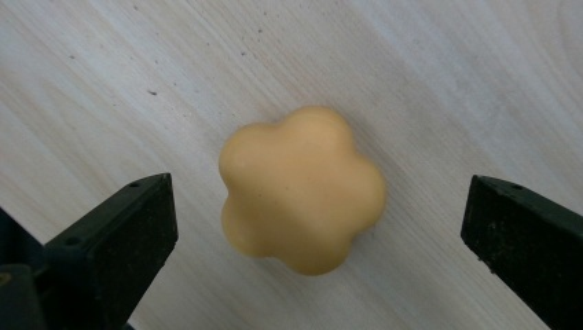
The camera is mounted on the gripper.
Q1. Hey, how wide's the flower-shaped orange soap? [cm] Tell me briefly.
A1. roughly 5.7 cm

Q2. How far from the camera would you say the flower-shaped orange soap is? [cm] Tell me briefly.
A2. 10.2 cm or so.

